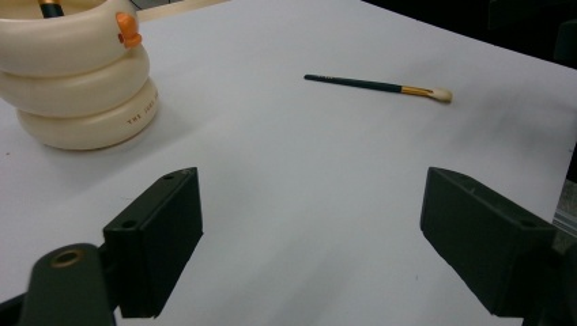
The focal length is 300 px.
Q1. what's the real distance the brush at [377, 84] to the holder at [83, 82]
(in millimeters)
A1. About 280 millimeters, straight-line.

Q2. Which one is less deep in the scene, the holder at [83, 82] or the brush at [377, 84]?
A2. Going with the holder.

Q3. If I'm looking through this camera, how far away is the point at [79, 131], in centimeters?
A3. It's 21.2 centimeters away.

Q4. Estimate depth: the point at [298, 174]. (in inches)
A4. Approximately 9.4 inches.

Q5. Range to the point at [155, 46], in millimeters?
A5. Its depth is about 360 millimeters.

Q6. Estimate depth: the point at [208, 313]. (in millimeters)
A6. 160 millimeters from the camera.

